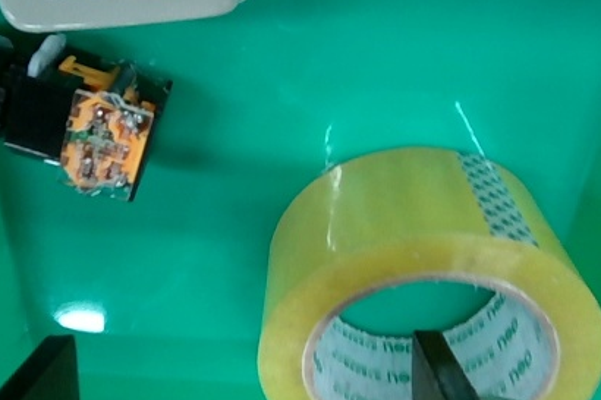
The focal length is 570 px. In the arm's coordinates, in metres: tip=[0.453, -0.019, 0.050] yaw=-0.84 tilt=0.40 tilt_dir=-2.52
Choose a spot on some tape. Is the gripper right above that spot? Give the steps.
Tape: at (431, 306)
Where the gripper would land: (261, 222)
Error right in the image: about 0.068 m
Error up in the image: about -0.044 m
Image right, in the arm's axes = (cos(yaw), sin(yaw)) = (cos(-0.84), sin(-0.84)) = (0.667, -0.745)
Image up, in the arm's axes = (-sin(yaw), cos(yaw)) = (0.745, 0.667)
Move = error right * image right + error up * image up = 0.068 * (0.667, -0.745) + (-0.044) * (0.745, 0.667) = (0.013, -0.080) m
Goal = tip + move = (0.453, -0.019) + (0.013, -0.080) = (0.466, -0.099) m
Distance to move = sqrt(0.013^2 + (-0.080)^2) = 0.081 m
Lined up (within 0.02 m)? 0.081 >= 0.02, so no
